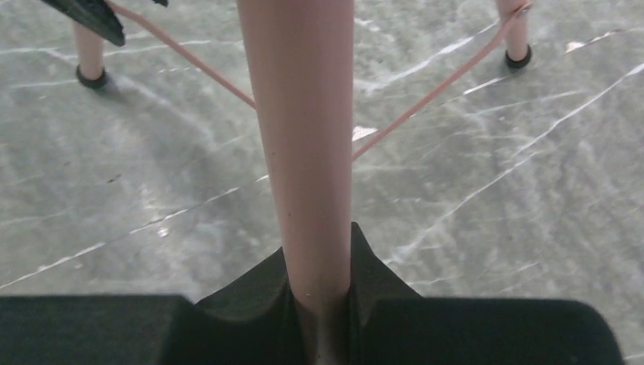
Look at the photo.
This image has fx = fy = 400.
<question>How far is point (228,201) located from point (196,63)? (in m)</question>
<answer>0.112 m.</answer>
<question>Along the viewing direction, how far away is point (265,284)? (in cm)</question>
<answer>8.8 cm.</answer>
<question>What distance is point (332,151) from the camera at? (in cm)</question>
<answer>6.3 cm.</answer>
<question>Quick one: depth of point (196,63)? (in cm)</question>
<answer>31.3 cm.</answer>
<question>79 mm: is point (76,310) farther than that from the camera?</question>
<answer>No.</answer>
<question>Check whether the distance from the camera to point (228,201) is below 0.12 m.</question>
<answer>No.</answer>
